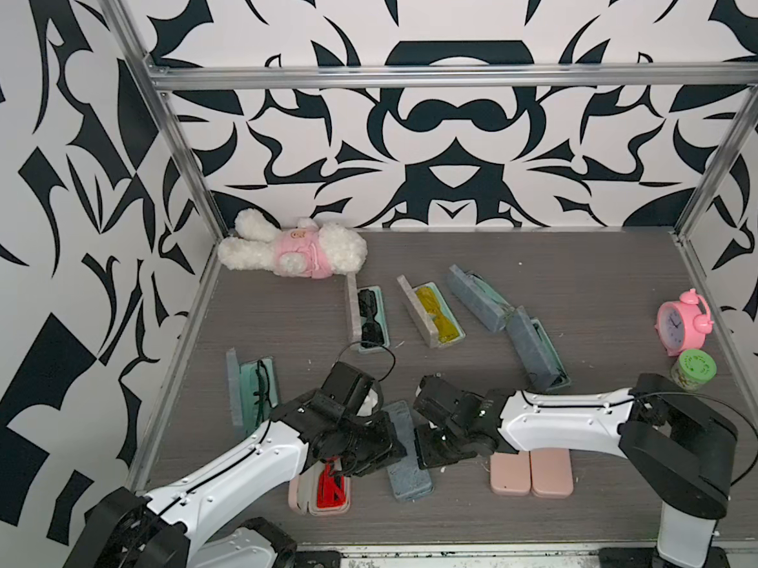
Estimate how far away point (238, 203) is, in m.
1.19
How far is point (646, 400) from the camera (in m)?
0.50
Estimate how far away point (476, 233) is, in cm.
127.6
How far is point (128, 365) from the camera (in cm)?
91.2
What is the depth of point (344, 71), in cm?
95.5
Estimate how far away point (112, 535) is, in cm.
42.2
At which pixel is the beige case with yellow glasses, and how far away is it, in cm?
(433, 315), 105.0 cm
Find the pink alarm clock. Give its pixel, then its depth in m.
(682, 324), 0.944 m
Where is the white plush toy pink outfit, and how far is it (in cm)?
(318, 252), 106.9 cm
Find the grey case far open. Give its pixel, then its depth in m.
(495, 312), 0.981 m
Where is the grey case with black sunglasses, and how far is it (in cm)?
(368, 326), 103.0 cm
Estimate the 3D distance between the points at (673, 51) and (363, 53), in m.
0.59
